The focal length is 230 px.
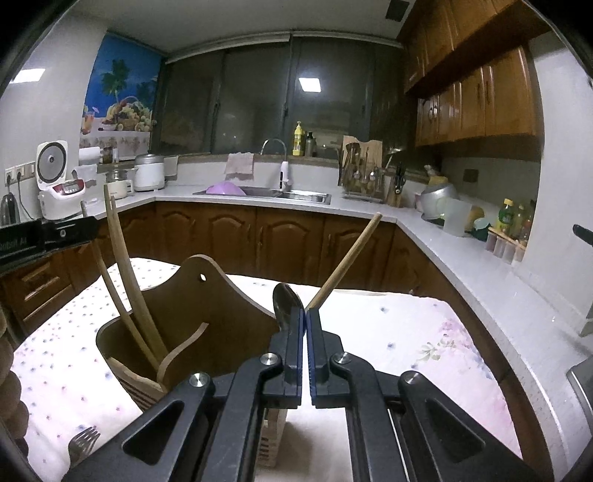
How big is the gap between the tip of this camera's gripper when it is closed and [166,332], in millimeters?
129

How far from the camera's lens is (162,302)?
0.525ft

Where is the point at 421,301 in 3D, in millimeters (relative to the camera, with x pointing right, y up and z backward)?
(248, -96, -415)

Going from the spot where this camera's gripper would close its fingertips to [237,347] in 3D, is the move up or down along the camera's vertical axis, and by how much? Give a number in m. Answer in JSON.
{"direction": "down", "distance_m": 0.035}

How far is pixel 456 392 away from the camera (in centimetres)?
21.8

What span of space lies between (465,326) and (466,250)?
41.2 cm

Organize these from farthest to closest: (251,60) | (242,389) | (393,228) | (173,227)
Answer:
1. (251,60)
2. (173,227)
3. (393,228)
4. (242,389)

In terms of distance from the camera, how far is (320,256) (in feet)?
3.903

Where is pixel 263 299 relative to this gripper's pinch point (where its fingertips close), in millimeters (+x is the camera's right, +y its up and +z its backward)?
(-69, -45, -278)

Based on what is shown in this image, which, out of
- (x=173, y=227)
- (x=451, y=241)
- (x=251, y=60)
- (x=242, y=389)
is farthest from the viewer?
(x=251, y=60)

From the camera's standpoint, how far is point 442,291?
1.745ft

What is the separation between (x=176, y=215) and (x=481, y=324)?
4.827 feet

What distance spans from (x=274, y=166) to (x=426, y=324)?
1.508 m

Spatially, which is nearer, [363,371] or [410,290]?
[363,371]

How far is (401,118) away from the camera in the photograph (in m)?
1.439

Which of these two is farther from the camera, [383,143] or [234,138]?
[234,138]

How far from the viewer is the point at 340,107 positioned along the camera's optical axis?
151.2cm

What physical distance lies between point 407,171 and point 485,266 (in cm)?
118.7

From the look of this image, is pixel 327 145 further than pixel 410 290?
Yes

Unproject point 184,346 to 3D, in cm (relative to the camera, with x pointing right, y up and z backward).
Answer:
(-7.8, -6.1, -13.0)

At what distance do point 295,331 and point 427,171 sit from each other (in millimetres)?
1827

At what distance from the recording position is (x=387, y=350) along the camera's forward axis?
310mm

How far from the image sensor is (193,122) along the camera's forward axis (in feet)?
5.502

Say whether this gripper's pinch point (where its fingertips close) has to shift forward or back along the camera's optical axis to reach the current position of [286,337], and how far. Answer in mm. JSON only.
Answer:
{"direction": "back", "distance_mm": 34}

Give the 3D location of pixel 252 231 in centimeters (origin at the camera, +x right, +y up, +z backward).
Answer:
(-25.4, 12.0, -119.4)

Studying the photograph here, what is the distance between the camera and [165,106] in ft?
5.306

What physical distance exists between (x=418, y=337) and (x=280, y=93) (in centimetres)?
193.1
